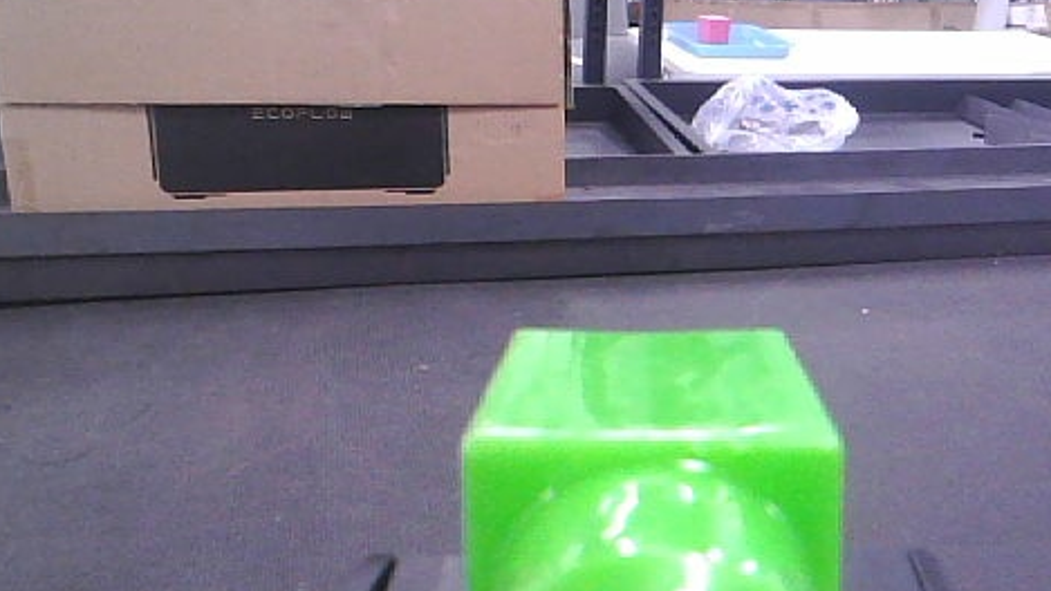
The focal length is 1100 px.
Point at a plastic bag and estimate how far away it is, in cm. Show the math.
Pixel: (754, 115)
Opposite edges: (695, 114), (857, 114)
Span in the image = 857 - 695 = 162 px
Actual span ~ 25.6 cm
Distance = focal length * actual span / span in the image = 1100 * 25.6 / 162 = 173.8 cm
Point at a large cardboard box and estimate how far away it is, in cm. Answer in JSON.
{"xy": [175, 74], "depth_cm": 88.5}
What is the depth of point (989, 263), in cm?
109.3
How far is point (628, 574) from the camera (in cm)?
8.2
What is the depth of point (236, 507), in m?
0.658
